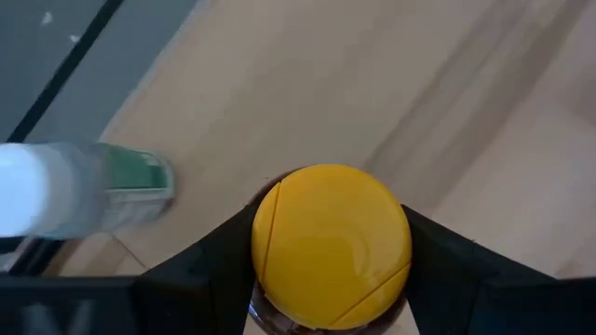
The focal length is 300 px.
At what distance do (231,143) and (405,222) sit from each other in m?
0.196

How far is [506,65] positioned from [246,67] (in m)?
0.237

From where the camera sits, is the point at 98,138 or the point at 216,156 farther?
the point at 98,138

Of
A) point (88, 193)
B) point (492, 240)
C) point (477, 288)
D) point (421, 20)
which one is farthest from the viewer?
point (492, 240)

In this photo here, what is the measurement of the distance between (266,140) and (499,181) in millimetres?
212

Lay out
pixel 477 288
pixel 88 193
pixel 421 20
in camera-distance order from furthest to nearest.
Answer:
pixel 421 20 → pixel 88 193 → pixel 477 288

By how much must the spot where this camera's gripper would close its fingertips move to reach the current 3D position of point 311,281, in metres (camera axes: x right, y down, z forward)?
(-0.007, 0.011, -0.028)

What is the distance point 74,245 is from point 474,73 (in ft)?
1.456

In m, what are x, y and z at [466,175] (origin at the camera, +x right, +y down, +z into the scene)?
(0.152, 0.005, 0.274)

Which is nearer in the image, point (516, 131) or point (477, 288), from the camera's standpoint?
point (477, 288)

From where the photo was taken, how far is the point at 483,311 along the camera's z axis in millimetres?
61

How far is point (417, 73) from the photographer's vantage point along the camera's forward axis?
0.796 feet

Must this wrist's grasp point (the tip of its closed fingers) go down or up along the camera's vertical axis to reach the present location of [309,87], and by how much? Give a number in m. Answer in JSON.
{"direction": "up", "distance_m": 0.088}

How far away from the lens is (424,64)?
0.794 ft

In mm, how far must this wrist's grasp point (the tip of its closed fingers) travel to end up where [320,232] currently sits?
26

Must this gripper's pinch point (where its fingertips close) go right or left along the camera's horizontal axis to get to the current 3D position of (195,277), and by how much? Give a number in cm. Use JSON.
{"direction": "left", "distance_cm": 3.1}

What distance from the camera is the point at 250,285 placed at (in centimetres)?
8.8

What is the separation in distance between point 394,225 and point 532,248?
0.257 metres

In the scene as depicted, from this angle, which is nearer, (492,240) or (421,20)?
(421,20)

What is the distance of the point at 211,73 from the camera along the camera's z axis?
0.865 ft

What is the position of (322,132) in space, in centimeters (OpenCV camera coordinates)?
(1.9, -3.1, 24.9)

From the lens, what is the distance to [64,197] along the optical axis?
0.535 ft

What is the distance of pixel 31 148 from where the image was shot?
15.7 centimetres

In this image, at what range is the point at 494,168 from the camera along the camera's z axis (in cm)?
27.1

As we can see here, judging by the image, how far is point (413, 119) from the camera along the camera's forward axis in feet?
0.931

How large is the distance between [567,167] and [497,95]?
3.39 inches

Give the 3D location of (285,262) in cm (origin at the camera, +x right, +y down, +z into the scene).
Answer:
(-0.4, 2.5, 8.2)
